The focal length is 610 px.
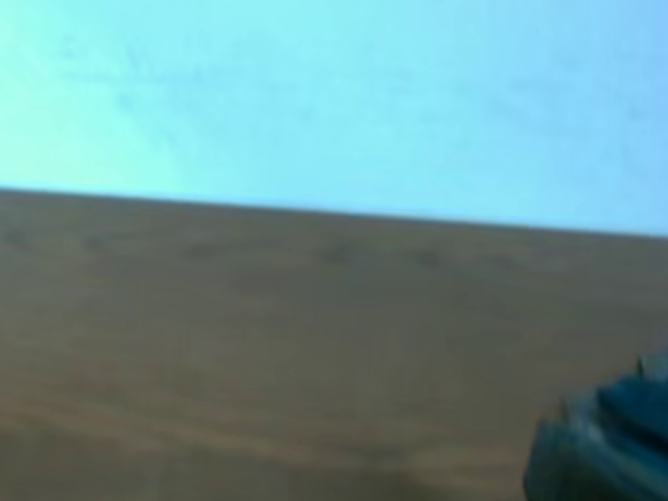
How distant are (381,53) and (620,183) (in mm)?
274

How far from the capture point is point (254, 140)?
640 mm

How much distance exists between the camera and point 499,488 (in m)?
0.401

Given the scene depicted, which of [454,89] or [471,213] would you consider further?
[471,213]

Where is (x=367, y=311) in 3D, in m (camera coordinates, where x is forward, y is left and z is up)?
(0.541, -0.027, -0.053)

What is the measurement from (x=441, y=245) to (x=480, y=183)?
79 mm

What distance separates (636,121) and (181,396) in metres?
0.495

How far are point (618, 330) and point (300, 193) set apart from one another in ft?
1.053

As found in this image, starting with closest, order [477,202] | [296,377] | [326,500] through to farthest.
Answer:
[326,500] → [296,377] → [477,202]

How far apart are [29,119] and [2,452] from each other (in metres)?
0.398

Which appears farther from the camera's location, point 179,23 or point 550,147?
point 550,147

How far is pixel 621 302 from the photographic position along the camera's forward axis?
1.934 ft

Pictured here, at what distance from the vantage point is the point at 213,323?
1.658ft

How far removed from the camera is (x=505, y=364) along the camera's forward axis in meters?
0.503

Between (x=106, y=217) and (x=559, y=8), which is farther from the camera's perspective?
(x=106, y=217)

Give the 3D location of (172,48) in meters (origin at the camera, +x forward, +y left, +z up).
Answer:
(0.589, 0.161, 0.202)

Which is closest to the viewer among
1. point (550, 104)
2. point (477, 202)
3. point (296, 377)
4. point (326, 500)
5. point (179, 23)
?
point (326, 500)

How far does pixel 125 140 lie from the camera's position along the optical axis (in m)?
0.639

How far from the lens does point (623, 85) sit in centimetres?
61.6

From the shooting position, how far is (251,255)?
599 millimetres

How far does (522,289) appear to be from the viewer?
593 millimetres

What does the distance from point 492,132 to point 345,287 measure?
8.59 inches

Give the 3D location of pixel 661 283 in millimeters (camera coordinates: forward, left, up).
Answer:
(624, -296, -30)
